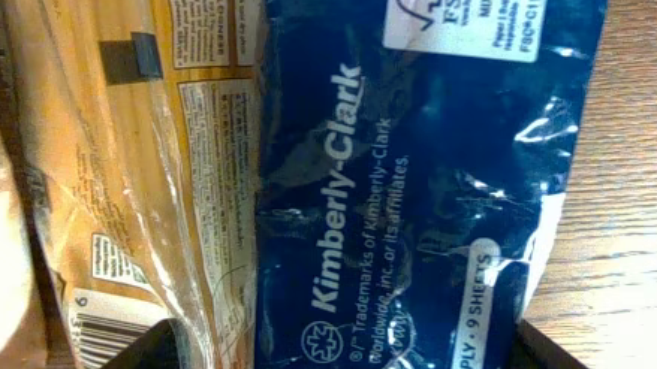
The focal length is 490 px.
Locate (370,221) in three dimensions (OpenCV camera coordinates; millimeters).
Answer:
(7, 6, 82)

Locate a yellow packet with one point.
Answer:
[102,129]

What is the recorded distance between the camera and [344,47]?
0.076 meters

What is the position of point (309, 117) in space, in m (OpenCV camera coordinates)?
(-0.003, -0.011, 0.079)

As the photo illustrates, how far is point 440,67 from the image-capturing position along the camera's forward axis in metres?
0.074

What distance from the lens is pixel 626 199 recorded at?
146mm

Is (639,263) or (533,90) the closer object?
(533,90)

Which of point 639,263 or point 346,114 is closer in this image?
point 346,114

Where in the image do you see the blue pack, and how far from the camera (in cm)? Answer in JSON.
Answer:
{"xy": [400, 203], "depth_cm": 8.0}

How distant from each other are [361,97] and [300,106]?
0.40 inches

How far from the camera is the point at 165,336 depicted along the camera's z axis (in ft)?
0.279

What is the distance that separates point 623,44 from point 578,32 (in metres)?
0.082

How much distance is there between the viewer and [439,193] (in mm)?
78

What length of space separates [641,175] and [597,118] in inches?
0.92

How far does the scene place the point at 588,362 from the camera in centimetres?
16.4

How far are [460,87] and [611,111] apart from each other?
0.302 feet

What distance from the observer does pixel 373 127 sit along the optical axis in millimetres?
78

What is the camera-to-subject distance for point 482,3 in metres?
0.071

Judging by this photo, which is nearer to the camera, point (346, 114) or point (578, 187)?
point (346, 114)
